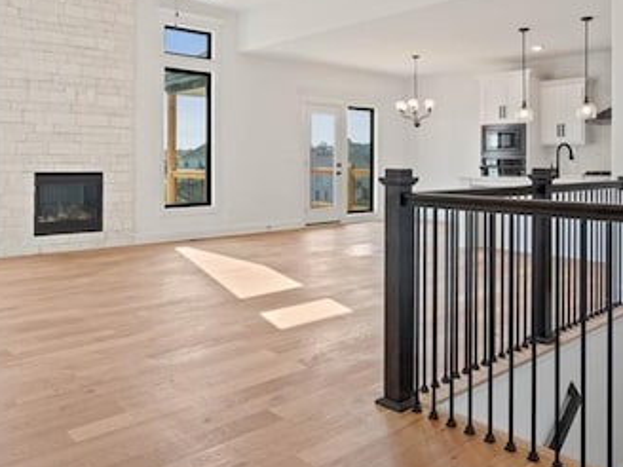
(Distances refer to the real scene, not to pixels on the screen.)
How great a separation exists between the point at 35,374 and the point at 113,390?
508 mm

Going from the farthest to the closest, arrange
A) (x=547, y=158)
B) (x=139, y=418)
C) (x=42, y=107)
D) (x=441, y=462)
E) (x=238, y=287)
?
1. (x=547, y=158)
2. (x=42, y=107)
3. (x=238, y=287)
4. (x=139, y=418)
5. (x=441, y=462)

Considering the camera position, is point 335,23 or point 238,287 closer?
point 238,287

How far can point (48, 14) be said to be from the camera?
262 inches

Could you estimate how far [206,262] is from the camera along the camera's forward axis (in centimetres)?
638

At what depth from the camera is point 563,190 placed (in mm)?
3957

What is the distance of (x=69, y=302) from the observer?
4689 mm

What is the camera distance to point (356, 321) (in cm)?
414

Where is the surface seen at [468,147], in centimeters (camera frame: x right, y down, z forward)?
(284, -158, 1057)

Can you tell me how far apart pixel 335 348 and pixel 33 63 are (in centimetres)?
518

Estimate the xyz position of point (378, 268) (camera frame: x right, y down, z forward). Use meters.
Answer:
(0.69, 0.33, 6.07)

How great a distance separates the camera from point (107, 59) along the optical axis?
7.17 m

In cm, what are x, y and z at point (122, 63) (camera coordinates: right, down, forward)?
(-236, -214, 731)

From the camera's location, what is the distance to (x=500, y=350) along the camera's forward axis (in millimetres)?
3432

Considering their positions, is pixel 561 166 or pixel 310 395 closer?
pixel 310 395

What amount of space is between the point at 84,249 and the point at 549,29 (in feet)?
20.5

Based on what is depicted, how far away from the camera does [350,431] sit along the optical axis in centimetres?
249

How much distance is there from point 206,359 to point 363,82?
7.91 meters

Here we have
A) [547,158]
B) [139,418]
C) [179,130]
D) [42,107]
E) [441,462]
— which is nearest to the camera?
[441,462]

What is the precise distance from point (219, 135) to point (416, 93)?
14.5 ft

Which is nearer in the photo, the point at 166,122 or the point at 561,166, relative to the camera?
the point at 166,122

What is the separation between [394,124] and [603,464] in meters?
7.69

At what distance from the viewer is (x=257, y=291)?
5044mm
